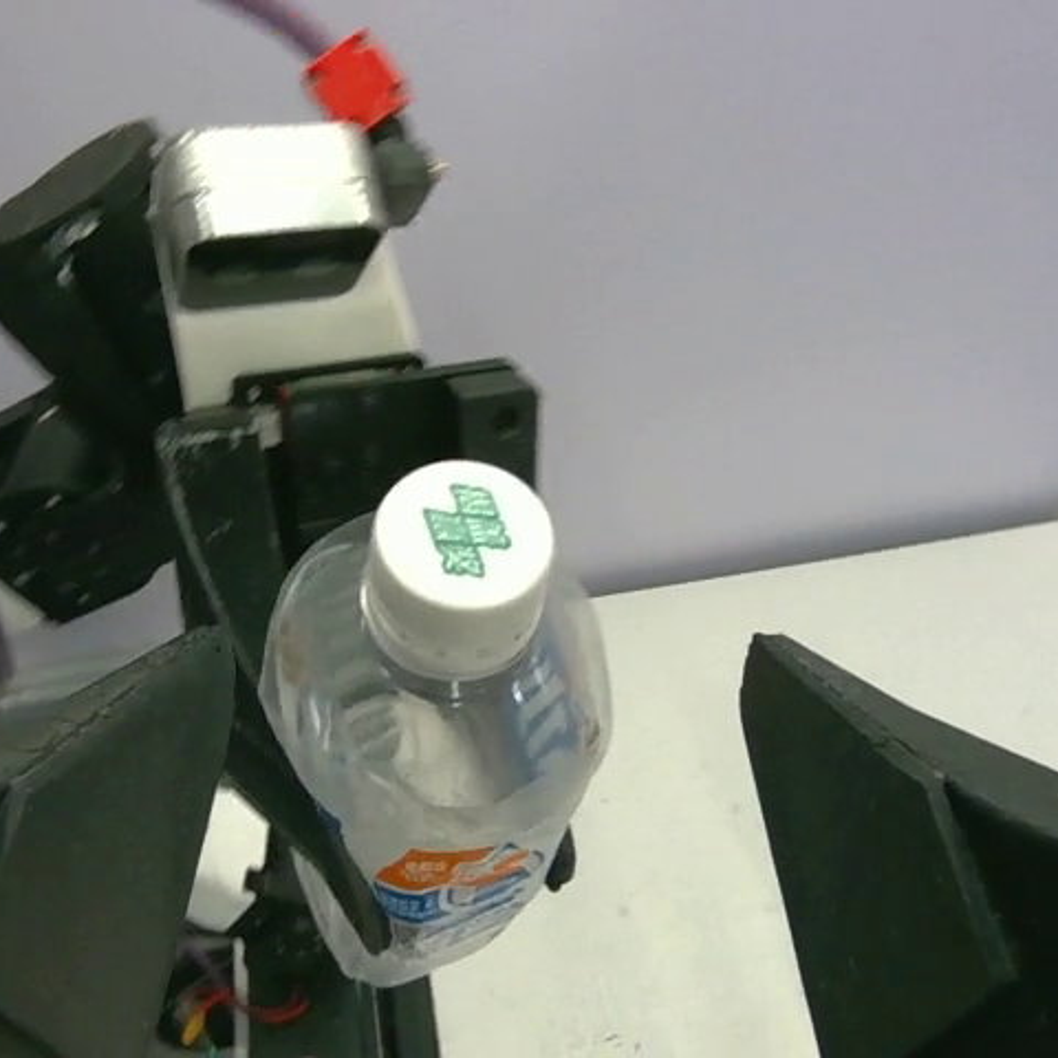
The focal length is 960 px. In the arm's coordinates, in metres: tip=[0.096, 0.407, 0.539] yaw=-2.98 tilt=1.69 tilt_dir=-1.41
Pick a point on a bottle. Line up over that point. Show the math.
Bottle: at (437, 666)
Where the gripper would land: (490, 753)
Error right in the picture ≈ -0.009 m
Error up in the picture ≈ 0.007 m
Picture right, in the arm's axes = (cos(yaw), sin(yaw)) = (cos(-2.98), sin(-2.98)) = (-0.987, -0.161)
Picture up, in the arm's axes = (-sin(yaw), cos(yaw)) = (0.161, -0.987)
Move = error right * picture right + error up * picture up = -0.009 * (-0.987, -0.161) + 0.007 * (0.161, -0.987) = (0.010, -0.005) m
Goal = tip + move = (0.096, 0.407) + (0.010, -0.005) = (0.106, 0.402) m
Distance to move = sqrt(0.010^2 + (-0.005)^2) = 0.011 m
Lined up already (within 0.02 m)? 0.011 < 0.02, so yes
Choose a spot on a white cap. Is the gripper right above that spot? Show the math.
White cap: at (461, 549)
Where the gripper would land: (490, 753)
Error right in the picture ≈ -0.004 m
Error up in the picture ≈ 0.014 m
Picture right, in the arm's axes = (cos(yaw), sin(yaw)) = (cos(-2.98), sin(-2.98)) = (-0.987, -0.161)
Picture up, in the arm's axes = (-sin(yaw), cos(yaw)) = (0.161, -0.987)
Move = error right * picture right + error up * picture up = -0.004 * (-0.987, -0.161) + 0.014 * (0.161, -0.987) = (0.006, -0.013) m
Goal = tip + move = (0.096, 0.407) + (0.006, -0.013) = (0.102, 0.394) m
Distance to move = sqrt(0.006^2 + (-0.013)^2) = 0.014 m
Lined up (within 0.02 m)? 0.014 < 0.02, so yes
